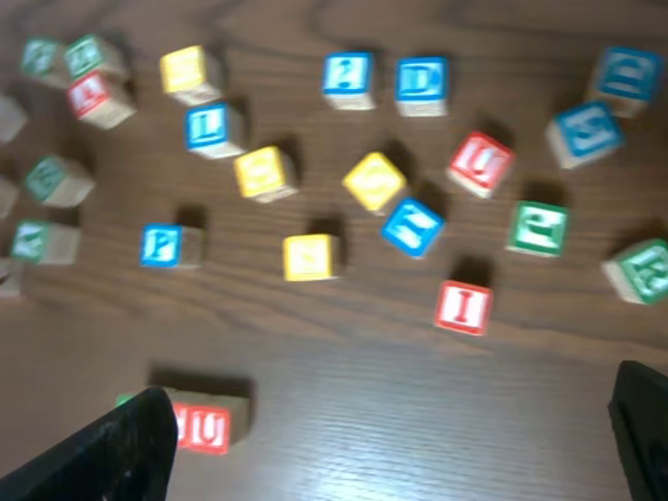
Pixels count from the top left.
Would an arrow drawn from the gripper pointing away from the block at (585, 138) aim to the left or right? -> Left
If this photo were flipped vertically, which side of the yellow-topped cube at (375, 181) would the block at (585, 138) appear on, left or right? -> Right
